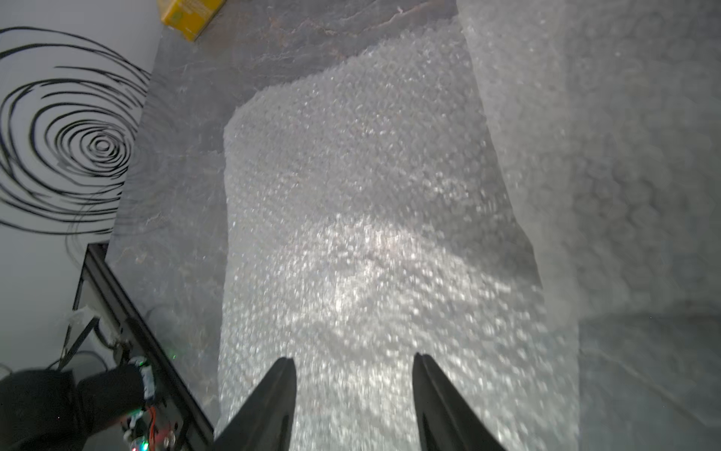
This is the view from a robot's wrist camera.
How far away from the viewer does the spot at (555, 17) sit? Tell me briefly. Roughly 15.6 cm.
Along the viewing direction, how far away is the spot at (406, 319)? Tell me briefly. Approximately 18.8 cm.
Could you tell me how far apart the spot at (649, 19) and the spot at (607, 289) really are? Tell me briefly. Estimated: 13.8 cm.
Measure how much further back the spot at (181, 194) is relative to the spot at (647, 367). Answer in a sentence. It's 22.6 cm deeper.
How far away does the spot at (150, 366) sit from the point where this was shot? Tell me briefly. Roughly 34.3 cm from the viewpoint.
